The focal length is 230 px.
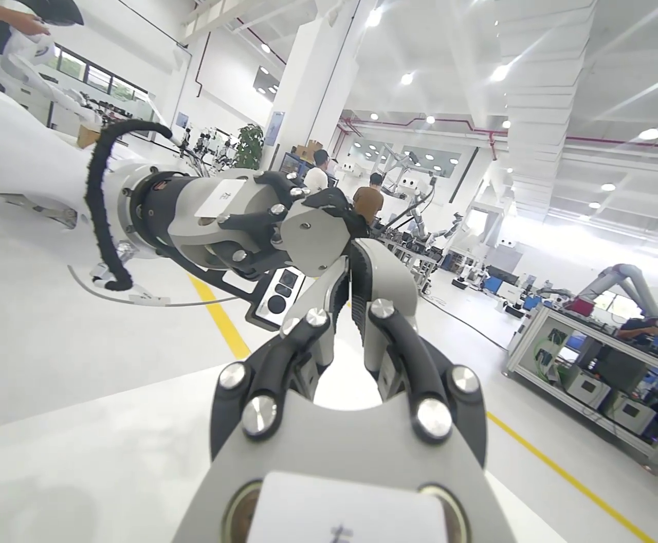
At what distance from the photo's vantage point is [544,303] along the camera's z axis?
8.883ft

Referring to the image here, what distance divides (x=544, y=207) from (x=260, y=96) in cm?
814.8

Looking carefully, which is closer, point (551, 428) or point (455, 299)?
point (551, 428)

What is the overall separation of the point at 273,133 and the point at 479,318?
5.70 meters

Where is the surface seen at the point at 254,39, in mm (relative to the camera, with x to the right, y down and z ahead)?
(-2351, -5360, 5720)

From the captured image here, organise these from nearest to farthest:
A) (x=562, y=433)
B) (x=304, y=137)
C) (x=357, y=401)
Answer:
1. (x=357, y=401)
2. (x=562, y=433)
3. (x=304, y=137)

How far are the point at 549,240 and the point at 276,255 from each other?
771.8 cm

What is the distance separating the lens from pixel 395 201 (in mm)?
4601

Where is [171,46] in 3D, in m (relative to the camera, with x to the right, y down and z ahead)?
(-4.180, -4.901, 5.401)

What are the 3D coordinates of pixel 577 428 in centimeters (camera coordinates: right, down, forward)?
(212.9, 162.8, 212.7)

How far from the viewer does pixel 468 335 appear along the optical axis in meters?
3.48

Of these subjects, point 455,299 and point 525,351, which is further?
point 455,299

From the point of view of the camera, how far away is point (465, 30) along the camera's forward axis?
3616 mm

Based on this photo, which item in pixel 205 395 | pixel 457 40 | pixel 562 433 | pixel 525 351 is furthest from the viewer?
pixel 457 40

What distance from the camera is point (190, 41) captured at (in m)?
5.55

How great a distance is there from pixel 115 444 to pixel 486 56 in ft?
18.39

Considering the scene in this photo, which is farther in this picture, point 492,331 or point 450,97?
point 450,97

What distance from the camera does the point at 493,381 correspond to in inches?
92.29

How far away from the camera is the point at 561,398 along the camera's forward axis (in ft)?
7.86

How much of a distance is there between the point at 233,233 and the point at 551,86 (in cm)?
504.6

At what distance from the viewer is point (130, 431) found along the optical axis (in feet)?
0.90

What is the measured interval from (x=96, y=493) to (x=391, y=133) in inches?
298.15

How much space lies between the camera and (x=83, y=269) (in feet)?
4.66
